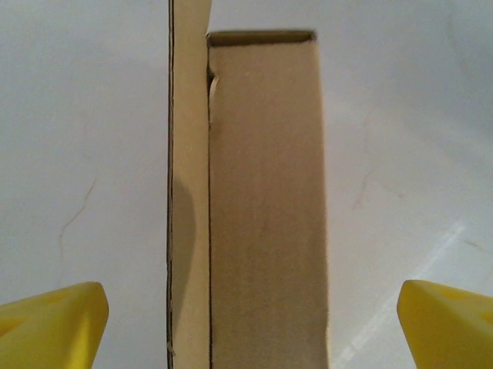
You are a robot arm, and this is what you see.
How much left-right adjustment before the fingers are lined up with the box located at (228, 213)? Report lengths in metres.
Left: 0.011m.
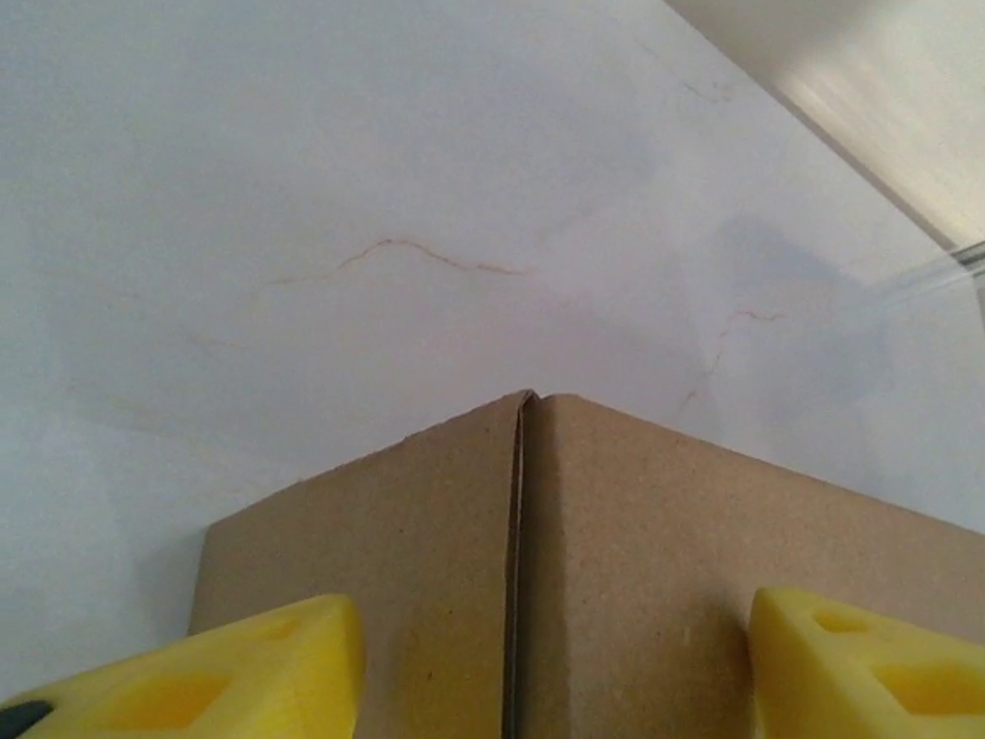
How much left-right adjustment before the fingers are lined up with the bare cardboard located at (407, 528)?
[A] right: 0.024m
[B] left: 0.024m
B
